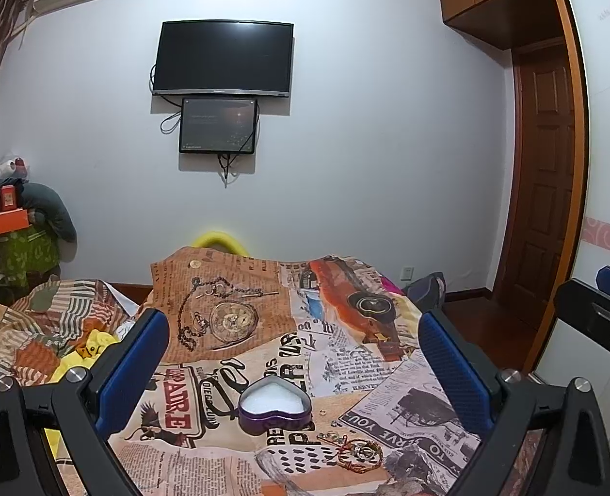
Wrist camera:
Would you say the point at x=272, y=72 lies more than 0.8 m from where the camera is? yes
Say which is more distant from the camera: the point at x=317, y=451 or the point at x=376, y=243. point at x=376, y=243
Can you see whether the point at x=147, y=341 or the point at x=456, y=138 is farther from the camera? point at x=456, y=138
Which of the point at x=55, y=337 and the point at x=508, y=99 is at the greater distance from the camera? point at x=508, y=99
Now find how far the point at x=317, y=451 is from the point at x=55, y=337. Answer in metres. No need to be exact. Digits only. 0.9
Q: distance between the point at x=272, y=72 and the point at x=147, y=341 (metres)? No need to be exact. Digits only. 1.6
